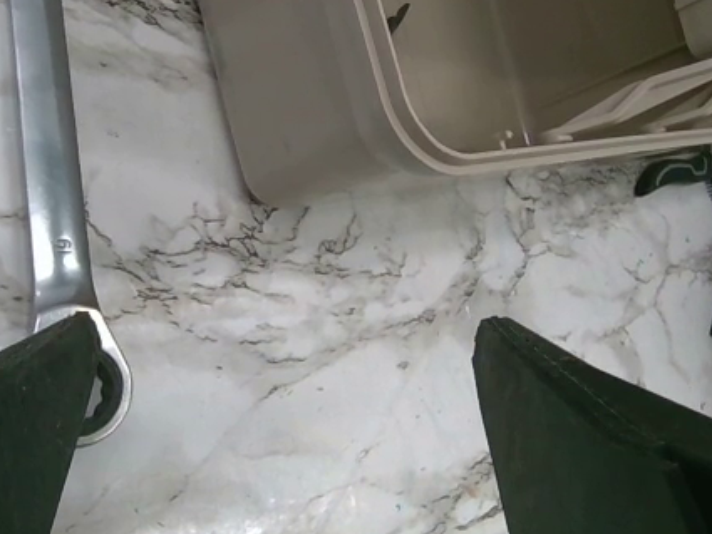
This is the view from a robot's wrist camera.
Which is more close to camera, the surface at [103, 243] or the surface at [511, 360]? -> surface at [511, 360]
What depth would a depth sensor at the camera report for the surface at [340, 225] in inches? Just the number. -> 11.3
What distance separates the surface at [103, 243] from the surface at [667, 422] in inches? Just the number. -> 7.4
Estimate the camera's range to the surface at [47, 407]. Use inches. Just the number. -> 4.6
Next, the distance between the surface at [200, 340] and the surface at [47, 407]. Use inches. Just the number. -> 4.8
